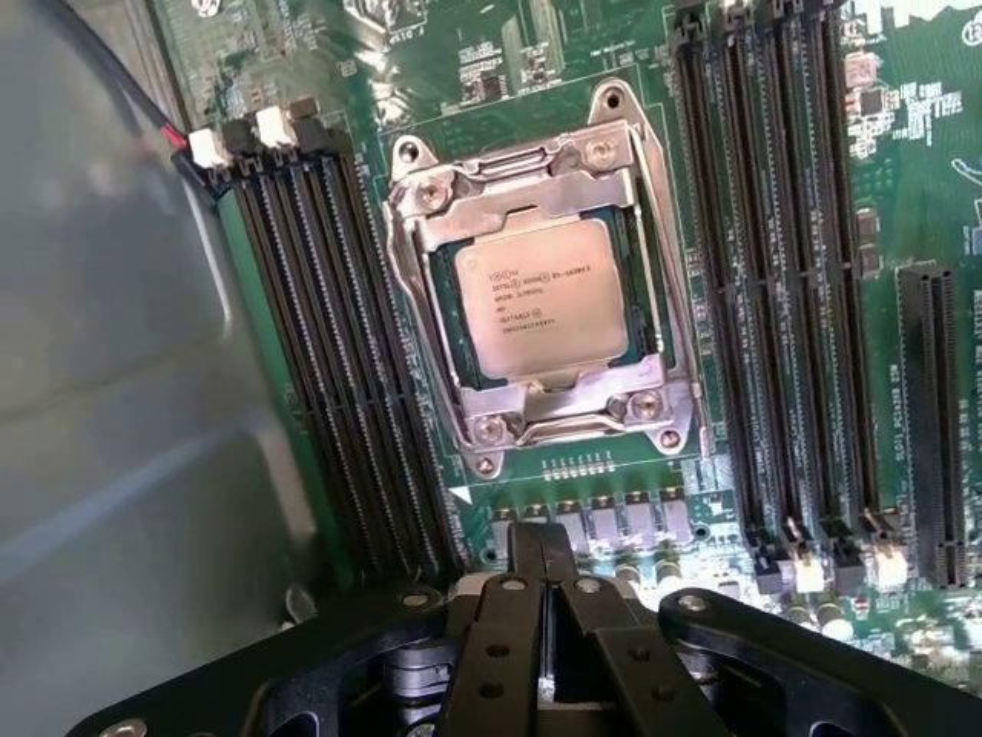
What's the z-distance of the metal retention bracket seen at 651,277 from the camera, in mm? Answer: Around 163 mm
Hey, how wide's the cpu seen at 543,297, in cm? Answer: Around 4.4 cm
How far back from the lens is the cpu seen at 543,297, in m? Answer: Around 0.165 m
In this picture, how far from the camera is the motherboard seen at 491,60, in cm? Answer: Around 15.9 cm
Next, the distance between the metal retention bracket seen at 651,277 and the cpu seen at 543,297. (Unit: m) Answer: Around 0.029 m
